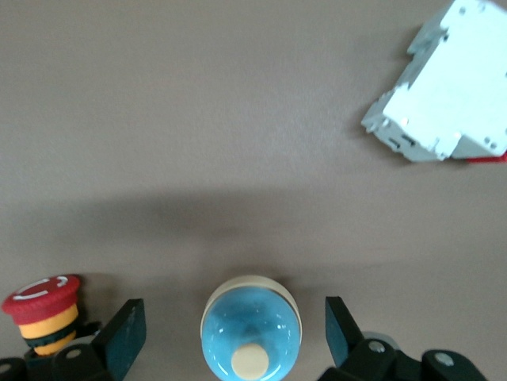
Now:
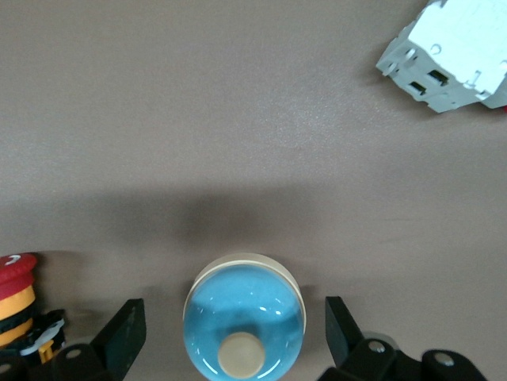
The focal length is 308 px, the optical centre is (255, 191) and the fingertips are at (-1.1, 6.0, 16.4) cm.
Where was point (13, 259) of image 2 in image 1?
[61, 281]
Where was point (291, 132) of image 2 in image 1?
[292, 171]
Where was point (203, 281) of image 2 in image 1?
[218, 299]
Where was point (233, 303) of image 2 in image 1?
[243, 319]
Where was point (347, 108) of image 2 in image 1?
[337, 156]
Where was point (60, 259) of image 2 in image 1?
[98, 280]
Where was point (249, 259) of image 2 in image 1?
[255, 282]
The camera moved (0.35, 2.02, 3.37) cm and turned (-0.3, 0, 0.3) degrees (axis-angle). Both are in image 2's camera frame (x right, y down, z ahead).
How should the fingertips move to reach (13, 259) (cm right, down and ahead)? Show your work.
Match in image 1: (61, 281)
Lens distortion: small
With the camera's turn undone = (61, 281) rotated by (0.3, 0, -0.3) degrees = (62, 280)
Parallax in x = 62 - 13 = 49 px
Pixels from centre = 62 - 255 = -193 px
Depth = (focal length × move right - pixels from centre × move ahead) / parallax = (308 × 0.35 - (-193) × 3.37) / 49 = (107.8 - (-650.41)) / 49 = 758.21 / 49 = 15.5 cm
Right of the camera ≈ -12.4 cm
Down from the camera ≈ 3.4 cm
From the fingertips = (right, down, depth) - fingertips = (-12.4, 3.4, 15.5) - (-1.1, 6.0, 16.4) = (-11.3, -2.6, -0.9) cm
Between the fingers? no
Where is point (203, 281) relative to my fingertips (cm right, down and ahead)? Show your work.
Match in image 1: (218, 299)
Lens distortion: small
With the camera's turn undone = (218, 299) rotated by (0.3, 0, -0.3) degrees = (219, 297)
Parallax in x = 219 - 203 = 16 px
Pixels from centre = 219 - 255 = -36 px
Depth = (focal length × move right - pixels from centre × move ahead) / parallax = (308 × 0.35 - (-36) × 3.37) / 16 = (107.8 - (-121.32)) / 16 = 229.12 / 16 = 14.3 cm
Right of the camera = (x - centre x) × depth / focal length = (203 - 255) × 14.3 / 308 = -2.4 cm
Down from the camera = (y - centre y) × depth / focal length = (281 - 191) × 14.3 / 308 = 4.2 cm
From the fingertips = (right, down, depth) - fingertips = (-2.4, 4.2, 14.3) - (-1.1, 6.0, 16.4) = (-1.3, -1.8, -2.1) cm
Between the fingers? no
